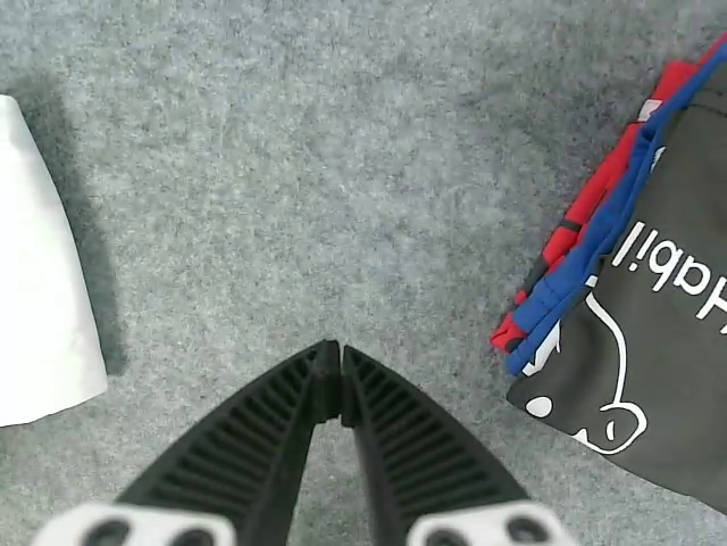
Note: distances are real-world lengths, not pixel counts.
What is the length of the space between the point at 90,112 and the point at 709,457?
0.315m

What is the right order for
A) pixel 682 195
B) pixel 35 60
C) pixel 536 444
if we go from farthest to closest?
1. pixel 536 444
2. pixel 35 60
3. pixel 682 195

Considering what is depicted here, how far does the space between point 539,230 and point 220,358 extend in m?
0.172

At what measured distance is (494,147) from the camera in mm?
244

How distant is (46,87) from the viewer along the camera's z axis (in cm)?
23.6

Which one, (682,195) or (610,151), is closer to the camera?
(682,195)

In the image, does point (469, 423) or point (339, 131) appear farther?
point (469, 423)

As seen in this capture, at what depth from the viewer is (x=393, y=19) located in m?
0.233

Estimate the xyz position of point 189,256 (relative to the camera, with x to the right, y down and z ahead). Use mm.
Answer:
(-91, -8, 252)

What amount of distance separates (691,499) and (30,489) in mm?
361

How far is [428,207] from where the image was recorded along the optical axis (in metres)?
0.249

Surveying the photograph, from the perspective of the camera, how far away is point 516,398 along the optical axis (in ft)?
0.737

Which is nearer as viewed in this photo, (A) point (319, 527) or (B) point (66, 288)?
(B) point (66, 288)

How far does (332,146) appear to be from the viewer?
243mm

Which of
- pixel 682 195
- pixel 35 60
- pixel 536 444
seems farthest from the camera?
pixel 536 444

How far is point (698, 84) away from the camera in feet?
0.652

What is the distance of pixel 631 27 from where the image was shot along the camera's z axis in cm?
23.5

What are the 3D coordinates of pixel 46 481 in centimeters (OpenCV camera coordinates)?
(-17.6, 11.1, 27.3)

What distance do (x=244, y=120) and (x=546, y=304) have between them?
16.3 cm

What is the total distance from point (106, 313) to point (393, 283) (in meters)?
0.144

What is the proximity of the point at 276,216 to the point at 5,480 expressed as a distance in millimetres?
206

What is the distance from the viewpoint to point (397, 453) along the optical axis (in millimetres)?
91

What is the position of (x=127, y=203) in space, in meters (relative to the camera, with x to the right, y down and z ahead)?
(-0.118, -0.034, 0.246)
